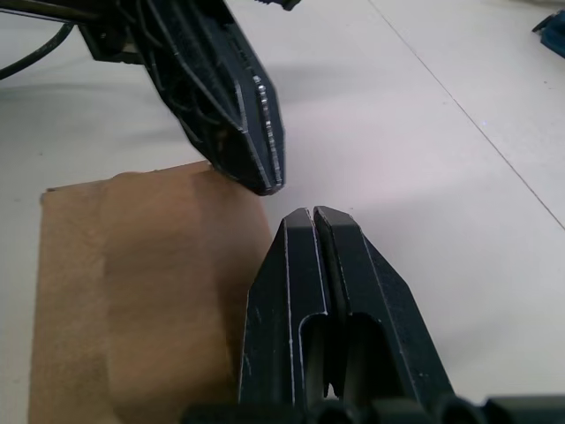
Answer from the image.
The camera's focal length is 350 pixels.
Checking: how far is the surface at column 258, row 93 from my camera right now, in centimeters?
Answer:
9.9
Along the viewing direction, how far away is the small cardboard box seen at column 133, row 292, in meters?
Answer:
0.081
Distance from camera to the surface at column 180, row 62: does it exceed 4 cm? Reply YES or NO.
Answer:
YES
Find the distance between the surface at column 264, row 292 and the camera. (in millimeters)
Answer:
64
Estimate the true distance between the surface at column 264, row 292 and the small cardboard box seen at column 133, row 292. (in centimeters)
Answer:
3.6
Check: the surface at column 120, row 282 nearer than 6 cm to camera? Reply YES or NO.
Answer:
NO
